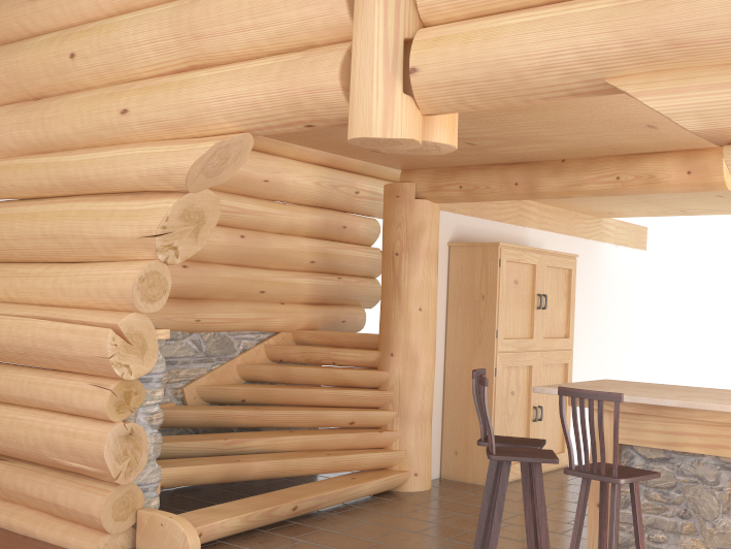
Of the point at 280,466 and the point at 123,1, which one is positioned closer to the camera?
the point at 123,1

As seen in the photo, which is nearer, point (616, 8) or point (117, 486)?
point (616, 8)

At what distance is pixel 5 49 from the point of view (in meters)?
7.03

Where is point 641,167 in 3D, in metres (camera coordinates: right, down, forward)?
(2.20, -0.85, 7.35)

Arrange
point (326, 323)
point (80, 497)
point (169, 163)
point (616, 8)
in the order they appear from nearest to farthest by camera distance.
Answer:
point (616, 8)
point (169, 163)
point (80, 497)
point (326, 323)

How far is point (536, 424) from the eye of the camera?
9703mm

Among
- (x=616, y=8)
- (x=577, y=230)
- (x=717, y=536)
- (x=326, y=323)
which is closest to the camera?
(x=616, y=8)

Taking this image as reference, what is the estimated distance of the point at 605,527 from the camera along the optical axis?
17.5 feet

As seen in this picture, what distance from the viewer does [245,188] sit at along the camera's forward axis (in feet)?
28.6

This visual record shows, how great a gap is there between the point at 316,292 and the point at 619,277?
17.7ft

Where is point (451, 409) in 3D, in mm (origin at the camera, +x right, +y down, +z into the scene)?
(868, 1367, 9266)

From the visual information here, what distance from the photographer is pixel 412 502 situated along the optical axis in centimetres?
810

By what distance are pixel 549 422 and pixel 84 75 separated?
6162mm

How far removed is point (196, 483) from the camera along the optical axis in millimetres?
6947

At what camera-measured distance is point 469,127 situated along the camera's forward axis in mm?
6609

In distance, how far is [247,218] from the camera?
8.77 meters

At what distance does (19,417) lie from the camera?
6655 mm

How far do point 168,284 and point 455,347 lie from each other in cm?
385

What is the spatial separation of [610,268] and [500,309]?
4.29 metres

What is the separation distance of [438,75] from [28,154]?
12.3ft

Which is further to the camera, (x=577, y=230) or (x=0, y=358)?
(x=577, y=230)

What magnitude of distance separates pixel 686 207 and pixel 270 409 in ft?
18.9

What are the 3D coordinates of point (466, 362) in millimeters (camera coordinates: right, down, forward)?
(1015, 888, 9191)
